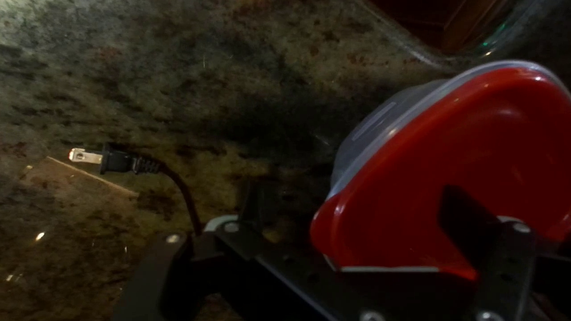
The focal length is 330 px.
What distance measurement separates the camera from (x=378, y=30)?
23.0cm

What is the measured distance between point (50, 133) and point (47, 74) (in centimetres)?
4.0

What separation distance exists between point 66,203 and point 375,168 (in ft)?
0.744

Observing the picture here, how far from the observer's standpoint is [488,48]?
0.257 metres

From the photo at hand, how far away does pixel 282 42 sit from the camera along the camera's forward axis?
222 millimetres

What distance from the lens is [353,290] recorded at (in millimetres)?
77

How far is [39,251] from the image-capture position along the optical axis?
261 millimetres

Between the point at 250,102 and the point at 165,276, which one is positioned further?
the point at 250,102

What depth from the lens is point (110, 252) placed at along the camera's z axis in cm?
27.3

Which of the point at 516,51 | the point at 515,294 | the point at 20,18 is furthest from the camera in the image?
the point at 516,51

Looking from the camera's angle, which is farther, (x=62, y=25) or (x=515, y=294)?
(x=62, y=25)

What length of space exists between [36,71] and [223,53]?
11.6 centimetres

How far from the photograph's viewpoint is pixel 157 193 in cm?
25.6

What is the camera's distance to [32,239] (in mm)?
255

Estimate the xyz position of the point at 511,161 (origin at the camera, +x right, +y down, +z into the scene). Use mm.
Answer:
(138, 0, 203)

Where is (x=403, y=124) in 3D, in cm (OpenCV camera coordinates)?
(6.1, -2.0, 17.2)

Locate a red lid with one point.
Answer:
[446, 147]

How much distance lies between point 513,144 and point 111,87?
0.255 meters
